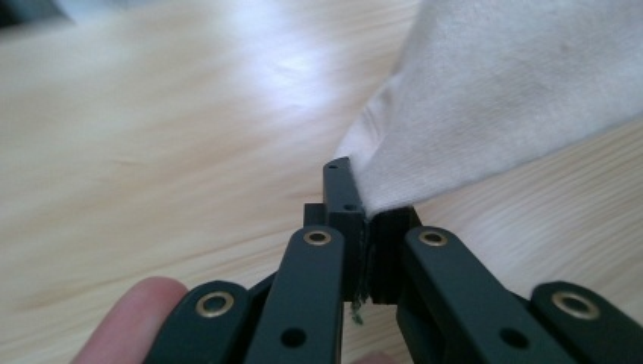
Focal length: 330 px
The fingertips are 3.2 cm off the table.
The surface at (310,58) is 0.0 cm above the table.
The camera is 12.8 cm above the table.
